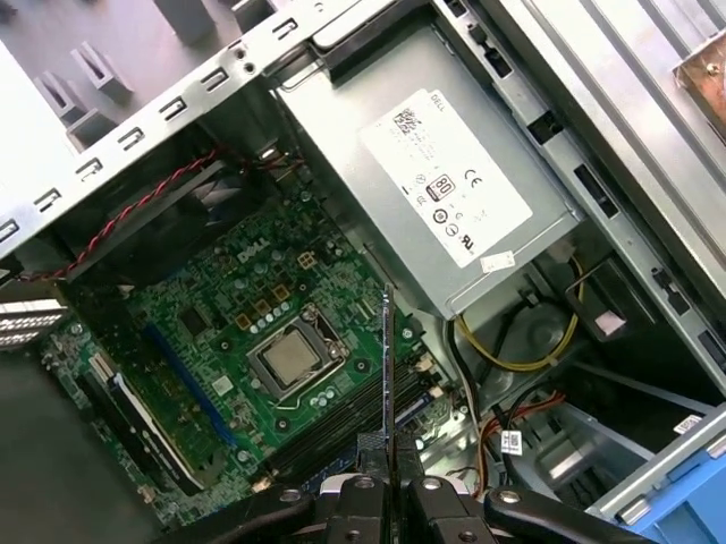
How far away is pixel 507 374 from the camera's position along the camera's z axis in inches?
14.05

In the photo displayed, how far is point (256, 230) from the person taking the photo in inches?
13.68

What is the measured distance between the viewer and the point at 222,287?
1.135 ft

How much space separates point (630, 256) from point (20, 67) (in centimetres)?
45.5

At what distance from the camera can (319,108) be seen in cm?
20.8

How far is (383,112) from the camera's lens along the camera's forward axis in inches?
8.18

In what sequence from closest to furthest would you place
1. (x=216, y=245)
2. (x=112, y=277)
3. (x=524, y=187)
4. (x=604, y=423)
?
(x=524, y=187)
(x=112, y=277)
(x=604, y=423)
(x=216, y=245)

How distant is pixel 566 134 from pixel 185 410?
0.28 meters

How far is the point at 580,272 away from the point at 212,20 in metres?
0.34

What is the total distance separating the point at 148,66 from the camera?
0.36 m

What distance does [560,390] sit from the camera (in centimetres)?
32.3

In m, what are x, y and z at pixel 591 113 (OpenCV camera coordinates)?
(0.097, -0.069, 0.188)

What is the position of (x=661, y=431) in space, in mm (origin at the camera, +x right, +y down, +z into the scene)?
(150, 77, 222)

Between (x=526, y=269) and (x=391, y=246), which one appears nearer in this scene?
(x=391, y=246)

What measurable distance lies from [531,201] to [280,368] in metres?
0.22

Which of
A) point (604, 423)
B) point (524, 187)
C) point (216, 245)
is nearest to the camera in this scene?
point (524, 187)

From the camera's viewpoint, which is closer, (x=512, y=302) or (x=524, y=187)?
(x=524, y=187)

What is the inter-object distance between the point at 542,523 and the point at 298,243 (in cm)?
28.0

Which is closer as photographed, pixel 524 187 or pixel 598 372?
pixel 524 187

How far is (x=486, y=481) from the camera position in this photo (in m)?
0.33

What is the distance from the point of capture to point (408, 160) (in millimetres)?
207

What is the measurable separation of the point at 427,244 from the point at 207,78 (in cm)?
12.0

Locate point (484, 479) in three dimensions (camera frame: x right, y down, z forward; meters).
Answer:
(0.090, 0.148, 0.325)
